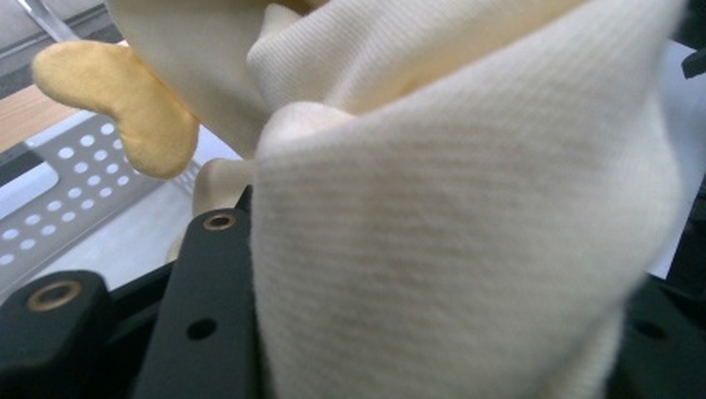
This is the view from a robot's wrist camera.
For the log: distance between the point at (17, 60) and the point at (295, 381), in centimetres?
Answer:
172.8 centimetres
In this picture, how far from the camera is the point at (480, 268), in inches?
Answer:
1.8 inches
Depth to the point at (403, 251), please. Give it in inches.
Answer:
1.9 inches
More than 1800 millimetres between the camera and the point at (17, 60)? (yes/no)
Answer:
No
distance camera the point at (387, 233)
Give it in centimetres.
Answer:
4.8 centimetres
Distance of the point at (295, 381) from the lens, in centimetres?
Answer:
5.3 centimetres
